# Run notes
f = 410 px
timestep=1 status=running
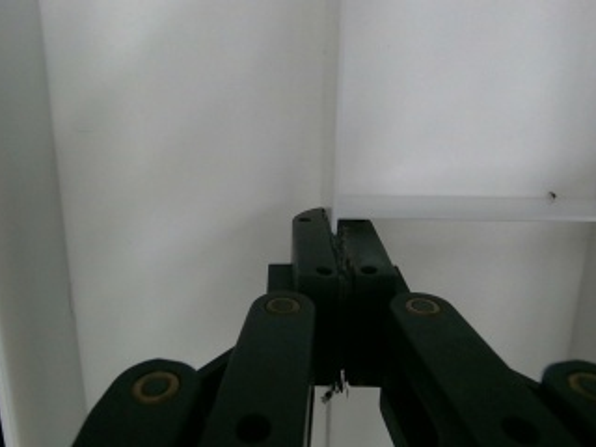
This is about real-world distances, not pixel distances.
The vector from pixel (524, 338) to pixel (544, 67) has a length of 11.6 centimeters.
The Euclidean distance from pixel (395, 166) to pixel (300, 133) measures 4.2 centimeters.
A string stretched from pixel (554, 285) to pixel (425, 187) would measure 7.5 centimeters.
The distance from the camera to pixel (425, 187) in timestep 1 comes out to 16.8 centimeters.
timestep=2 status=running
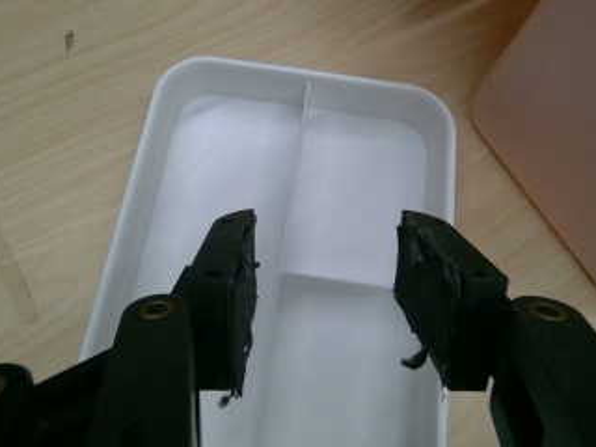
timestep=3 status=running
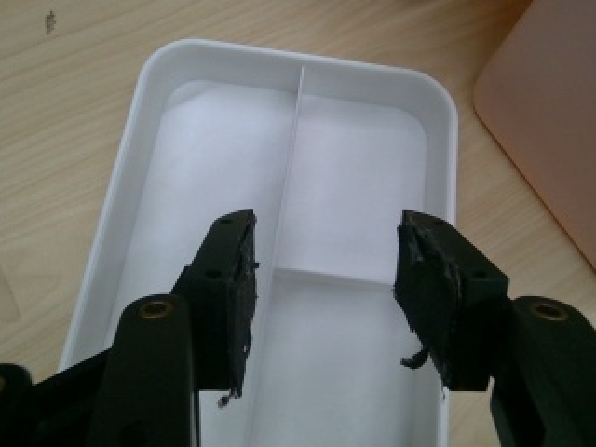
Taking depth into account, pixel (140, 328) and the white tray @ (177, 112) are 18.0 centimeters apart.
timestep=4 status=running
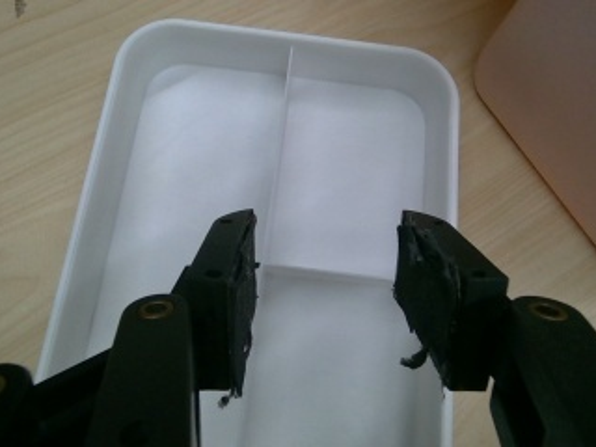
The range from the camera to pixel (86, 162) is 20.0 centimeters.
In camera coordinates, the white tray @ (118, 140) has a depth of 18.7 centimeters.
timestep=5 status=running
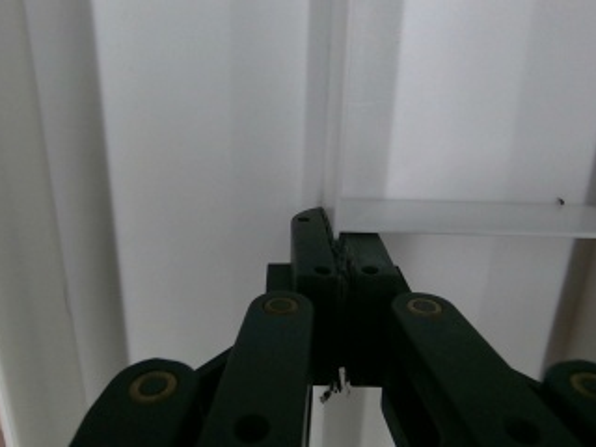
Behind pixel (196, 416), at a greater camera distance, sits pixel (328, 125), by 7.0 centimeters.
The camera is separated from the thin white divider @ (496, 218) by 11.7 centimeters.
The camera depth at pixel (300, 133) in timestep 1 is 16.7 centimeters.
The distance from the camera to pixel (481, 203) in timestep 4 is 20.4 centimeters.
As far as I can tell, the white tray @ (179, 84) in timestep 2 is 22.5 centimeters from the camera.
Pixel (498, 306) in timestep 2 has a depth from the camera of 7.5 centimeters.
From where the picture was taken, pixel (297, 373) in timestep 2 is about 19.7 centimeters away.
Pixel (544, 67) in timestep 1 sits 16.4 centimeters from the camera.
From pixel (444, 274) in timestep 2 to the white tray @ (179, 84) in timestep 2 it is 19.3 centimeters.
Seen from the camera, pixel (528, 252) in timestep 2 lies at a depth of 22.2 centimeters.
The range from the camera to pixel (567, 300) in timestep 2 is 21.5 centimeters.
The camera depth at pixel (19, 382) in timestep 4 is 5.7 centimeters.
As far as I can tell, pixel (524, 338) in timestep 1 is 18.3 centimeters from the camera.
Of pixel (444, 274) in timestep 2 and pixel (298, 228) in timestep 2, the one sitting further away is pixel (298, 228) in timestep 2.
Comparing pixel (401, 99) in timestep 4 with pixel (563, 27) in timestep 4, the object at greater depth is pixel (401, 99) in timestep 4.
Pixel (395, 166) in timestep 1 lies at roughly 16.7 centimeters from the camera.
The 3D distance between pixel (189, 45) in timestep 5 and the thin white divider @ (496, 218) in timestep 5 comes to 10.5 centimeters.
